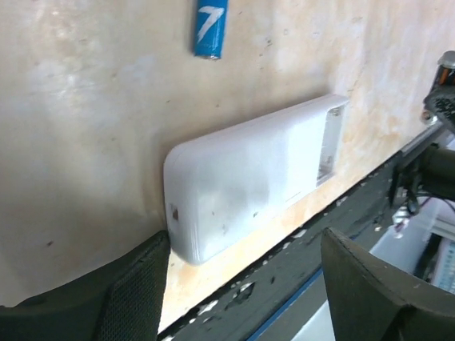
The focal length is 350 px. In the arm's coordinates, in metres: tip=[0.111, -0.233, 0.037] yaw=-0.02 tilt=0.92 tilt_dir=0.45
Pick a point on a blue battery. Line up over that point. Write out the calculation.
Blue battery: at (207, 39)
Where the gripper would land: (228, 227)
Offset right in the image ~ -0.001 m
Offset up in the image ~ 0.077 m
Image right, in the arm's axes = (cos(yaw), sin(yaw)) = (cos(-0.02), sin(-0.02)) = (1.000, -0.020)
Image up, in the arm's axes = (-sin(yaw), cos(yaw)) = (0.020, 1.000)
Move = offset right * image right + offset up * image up = -0.001 * (1.000, -0.020) + 0.077 * (0.020, 1.000) = (0.001, 0.077) m
Goal = tip + move = (0.111, -0.233) + (0.001, 0.077) = (0.112, -0.156) m
Length of the move = sqrt(0.001**2 + 0.077**2) = 0.077 m
Already lined up (within 0.02 m)? 0.077 >= 0.02, so no
